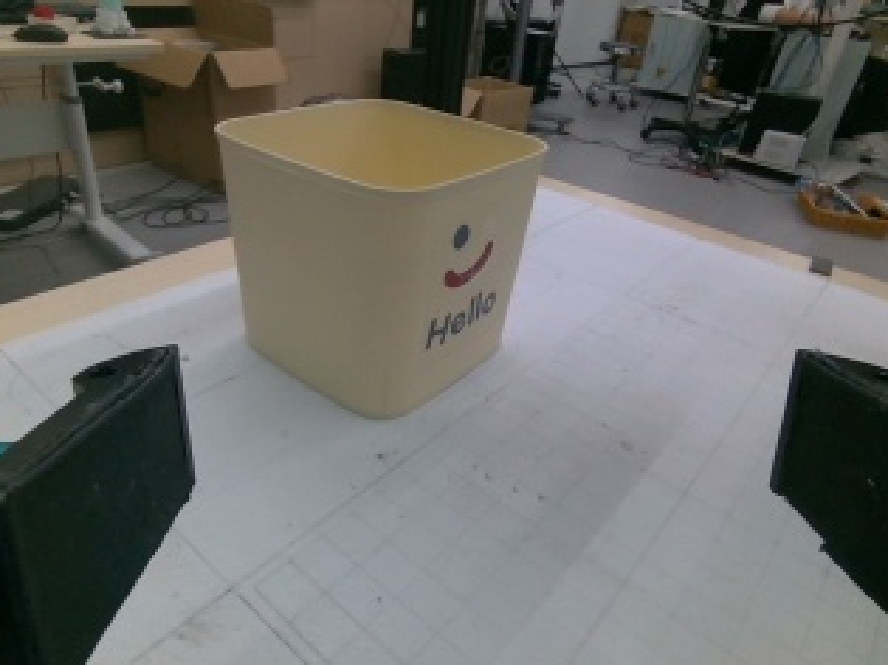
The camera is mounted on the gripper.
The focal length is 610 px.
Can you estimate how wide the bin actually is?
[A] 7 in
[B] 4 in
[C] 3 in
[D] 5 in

A

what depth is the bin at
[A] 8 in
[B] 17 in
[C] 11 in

C

